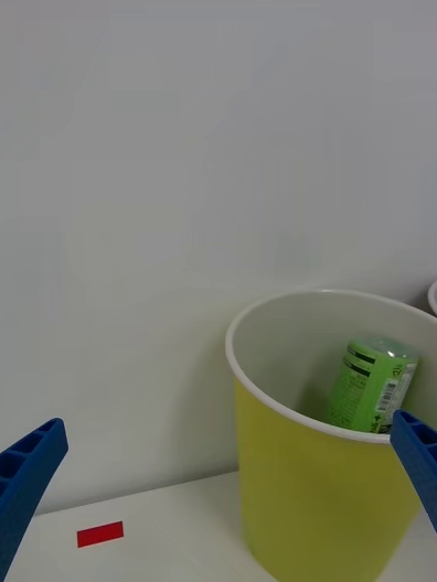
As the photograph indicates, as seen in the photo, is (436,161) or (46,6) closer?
(46,6)

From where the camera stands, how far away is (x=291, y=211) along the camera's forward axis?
40.8 cm

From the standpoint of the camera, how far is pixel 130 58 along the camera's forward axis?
327 mm

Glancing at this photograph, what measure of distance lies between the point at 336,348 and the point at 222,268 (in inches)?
6.06

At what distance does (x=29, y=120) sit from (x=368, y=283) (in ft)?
1.16

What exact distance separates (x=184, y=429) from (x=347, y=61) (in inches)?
15.63

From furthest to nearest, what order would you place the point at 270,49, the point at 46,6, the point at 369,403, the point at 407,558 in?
1. the point at 407,558
2. the point at 369,403
3. the point at 270,49
4. the point at 46,6

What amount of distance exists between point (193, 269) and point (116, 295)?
7.4 cm

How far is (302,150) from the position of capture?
1.273ft

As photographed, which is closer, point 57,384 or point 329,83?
point 329,83

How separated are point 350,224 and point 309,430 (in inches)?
9.04

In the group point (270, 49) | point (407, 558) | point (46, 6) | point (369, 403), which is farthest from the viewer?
point (407, 558)

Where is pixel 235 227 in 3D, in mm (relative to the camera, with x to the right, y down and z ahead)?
(16, -58, 400)

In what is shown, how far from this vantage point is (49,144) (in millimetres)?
335

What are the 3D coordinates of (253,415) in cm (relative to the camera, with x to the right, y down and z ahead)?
(2.6, 9.4, 32.3)

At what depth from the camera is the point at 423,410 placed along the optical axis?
1.265 ft

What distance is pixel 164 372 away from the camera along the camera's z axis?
0.44 meters

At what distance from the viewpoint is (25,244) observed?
35.7 cm

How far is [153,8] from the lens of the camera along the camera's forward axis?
318 millimetres

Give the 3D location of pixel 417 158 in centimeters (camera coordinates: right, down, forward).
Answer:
(19.5, -13.0, 42.1)

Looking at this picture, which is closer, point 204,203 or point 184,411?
point 204,203

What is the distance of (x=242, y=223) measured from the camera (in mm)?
399

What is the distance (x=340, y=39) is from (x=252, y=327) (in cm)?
25.9
